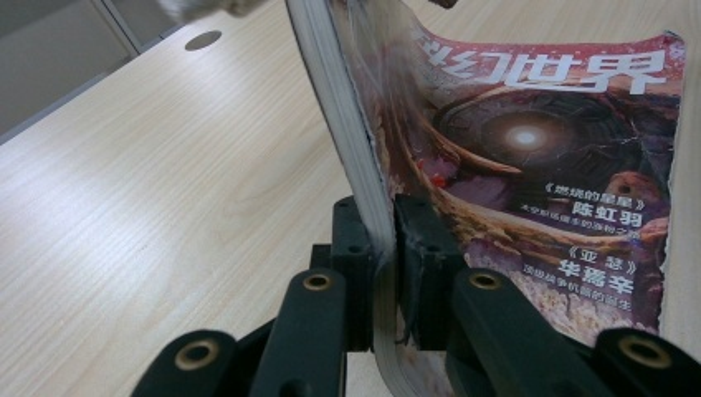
When you look at this picture and think about how far things are from the camera, which would you say is nearer, the magazine seen at x=536, y=166 or the spot at pixel x=106, y=66?
1. the spot at pixel x=106, y=66
2. the magazine seen at x=536, y=166
2
Along the viewing direction, how far away is the spot at pixel x=219, y=313?
1. 18.1 cm
2. 12.5 cm
1
How far from the camera would you say the spot at pixel x=222, y=136 is?
1. 29.1 cm
2. 41.3 cm
3. 58.7 cm
1
Of the two, the spot at pixel x=275, y=95 and the spot at pixel x=162, y=278, which is closest to the camera?
1. the spot at pixel x=162, y=278
2. the spot at pixel x=275, y=95
1
How far from the camera would you say the spot at pixel x=599, y=119 is?
1. 8.2 cm
2. 12.7 cm
3. 19.8 cm
4. 30.7 cm
3
Depth reading at the spot at pixel x=235, y=318?
1. 9.8 cm
2. 17.7 cm
2
how far apart the spot at pixel x=162, y=278 and the magazine seen at x=536, y=166
1. 33.5 cm
2. 21.5 cm
3. 13.8 cm
2
